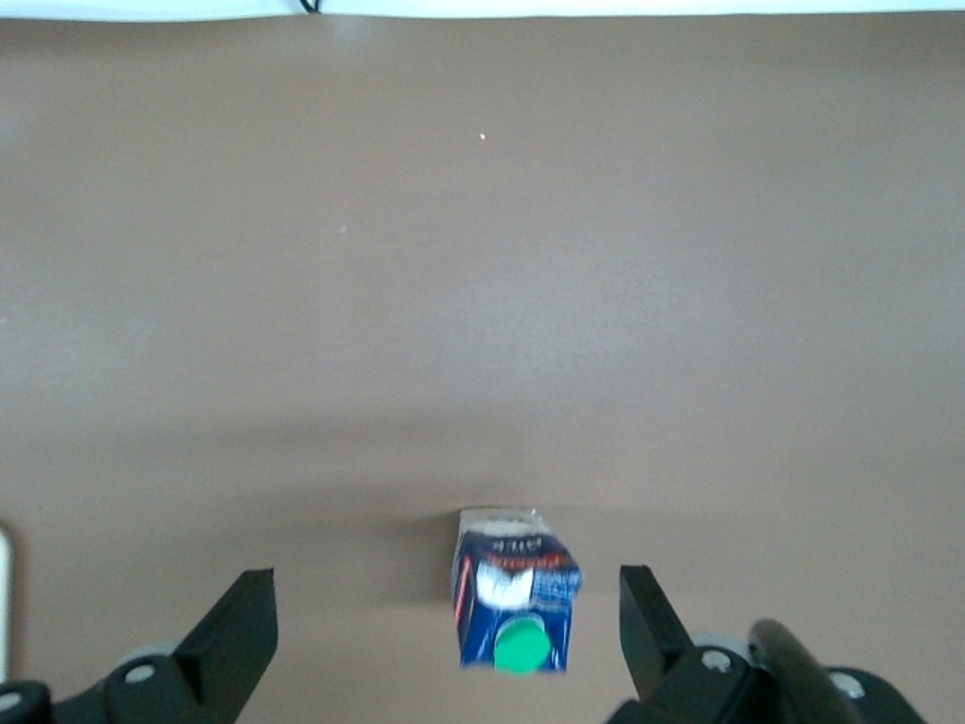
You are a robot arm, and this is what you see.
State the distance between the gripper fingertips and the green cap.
0.220 m
